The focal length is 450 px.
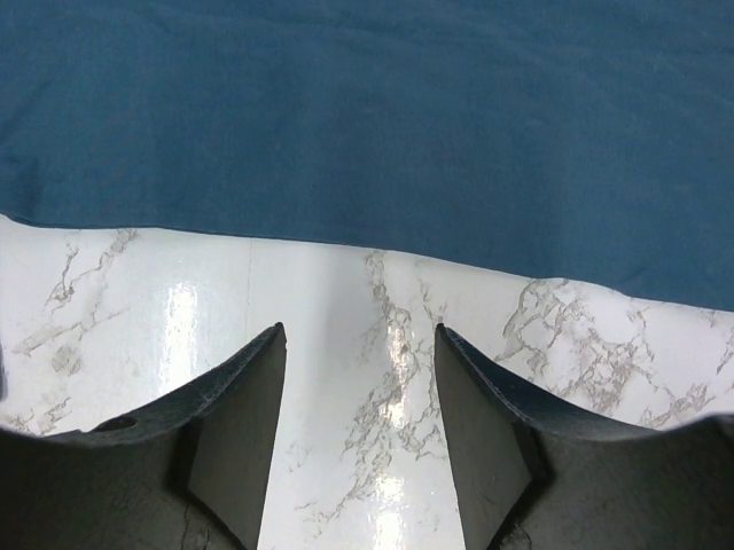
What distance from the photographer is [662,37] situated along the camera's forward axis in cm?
23.4

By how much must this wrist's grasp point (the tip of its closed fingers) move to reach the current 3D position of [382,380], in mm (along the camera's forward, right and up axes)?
(65, 10, -29)

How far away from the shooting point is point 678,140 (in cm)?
23.2

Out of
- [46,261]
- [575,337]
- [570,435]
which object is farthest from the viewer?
[575,337]

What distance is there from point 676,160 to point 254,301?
0.745 ft

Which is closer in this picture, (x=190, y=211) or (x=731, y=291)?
(x=190, y=211)

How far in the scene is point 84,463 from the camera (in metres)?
0.044

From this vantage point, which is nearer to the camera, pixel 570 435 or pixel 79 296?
pixel 570 435

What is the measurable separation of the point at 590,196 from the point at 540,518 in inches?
7.86

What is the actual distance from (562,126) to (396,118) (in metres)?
0.086

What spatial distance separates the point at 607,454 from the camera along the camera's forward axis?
0.146ft

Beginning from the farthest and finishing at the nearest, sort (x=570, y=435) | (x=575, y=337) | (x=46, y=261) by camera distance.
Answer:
1. (x=575, y=337)
2. (x=46, y=261)
3. (x=570, y=435)

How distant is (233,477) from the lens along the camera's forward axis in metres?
0.090

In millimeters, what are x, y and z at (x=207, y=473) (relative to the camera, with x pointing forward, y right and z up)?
(75, -27, -34)

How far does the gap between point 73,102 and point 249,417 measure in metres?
0.183

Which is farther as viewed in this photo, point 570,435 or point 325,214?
point 325,214

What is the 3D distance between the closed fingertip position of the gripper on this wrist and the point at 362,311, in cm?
6.5

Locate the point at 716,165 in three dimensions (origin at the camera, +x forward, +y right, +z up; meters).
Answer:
(0.234, 0.185, 0.058)

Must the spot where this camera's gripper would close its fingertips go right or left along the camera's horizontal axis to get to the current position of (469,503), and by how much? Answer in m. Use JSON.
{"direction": "right", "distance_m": 0.026}

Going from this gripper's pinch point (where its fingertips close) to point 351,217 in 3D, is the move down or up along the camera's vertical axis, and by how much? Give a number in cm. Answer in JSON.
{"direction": "up", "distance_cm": 4.9}

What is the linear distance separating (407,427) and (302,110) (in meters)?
0.160

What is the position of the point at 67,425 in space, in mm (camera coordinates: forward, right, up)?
(199, -134, -67)

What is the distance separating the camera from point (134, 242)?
205mm

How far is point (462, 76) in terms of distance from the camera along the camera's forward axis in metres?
0.222

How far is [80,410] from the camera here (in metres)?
0.200

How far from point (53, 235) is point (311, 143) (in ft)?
0.409

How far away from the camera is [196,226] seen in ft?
0.675
